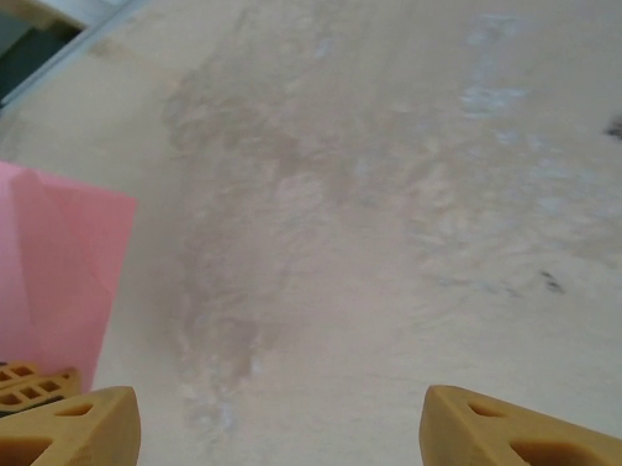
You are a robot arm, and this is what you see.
Query: Which object has the greater depth, the spot at pixel column 476, row 317 or the spot at pixel column 85, row 167? Answer in JSON.
Result: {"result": "spot at pixel column 85, row 167"}
Query: Which object has the greater depth, the spot at pixel column 206, row 170 or the spot at pixel column 25, row 382? Answer in JSON.
Result: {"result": "spot at pixel column 206, row 170"}
Query: Which object has the greater depth, the spot at pixel column 10, row 372 or the spot at pixel column 153, row 234? Answer in JSON.
Result: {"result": "spot at pixel column 153, row 234"}
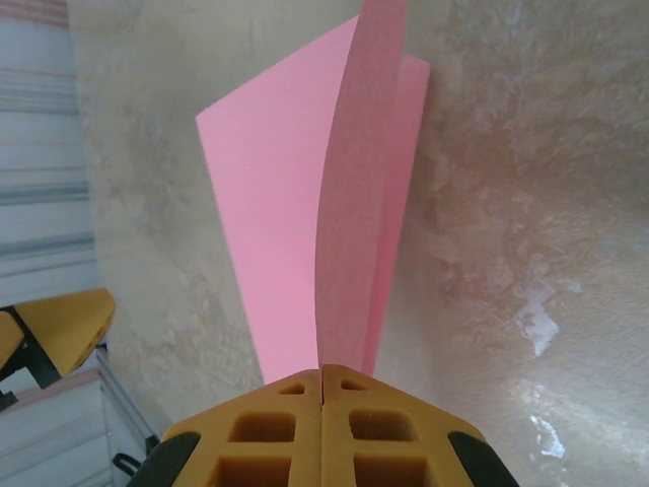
Query: Which object has the greater depth, the spot at pixel column 436, row 251 or the spot at pixel column 261, row 402? Answer in JSON.
Result: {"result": "spot at pixel column 436, row 251"}
Query: Which object has the greater depth, the spot at pixel column 226, row 272 or the spot at pixel column 470, row 135? Answer in JSON.
Result: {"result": "spot at pixel column 226, row 272"}
Query: Which object has the greater depth, the spot at pixel column 153, row 237 or the spot at pixel column 502, row 167? Answer in JSON.
Result: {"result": "spot at pixel column 153, row 237"}
